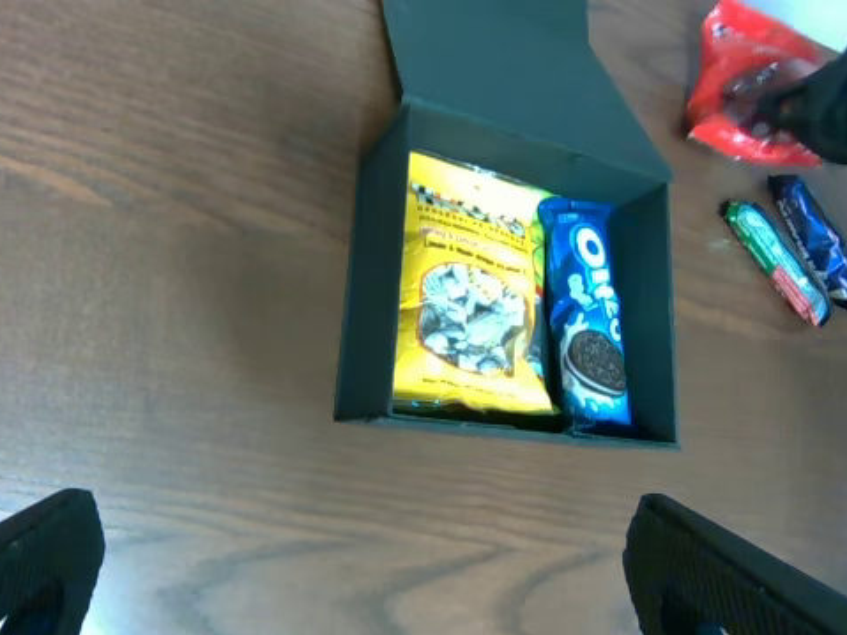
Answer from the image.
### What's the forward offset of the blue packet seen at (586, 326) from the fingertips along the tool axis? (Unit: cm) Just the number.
27.3

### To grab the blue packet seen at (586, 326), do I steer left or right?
right

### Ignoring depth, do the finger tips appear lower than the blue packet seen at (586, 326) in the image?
yes

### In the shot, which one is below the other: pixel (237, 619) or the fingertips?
pixel (237, 619)

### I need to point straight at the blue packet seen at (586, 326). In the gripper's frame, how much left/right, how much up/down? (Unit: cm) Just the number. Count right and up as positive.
(15.2, -10.2)

